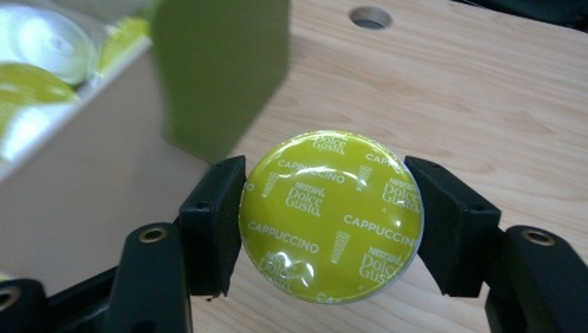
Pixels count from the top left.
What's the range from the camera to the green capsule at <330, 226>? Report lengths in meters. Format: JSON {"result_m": 0.084}
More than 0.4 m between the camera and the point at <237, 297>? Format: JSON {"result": false}
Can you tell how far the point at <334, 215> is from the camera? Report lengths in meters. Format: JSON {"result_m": 0.084}
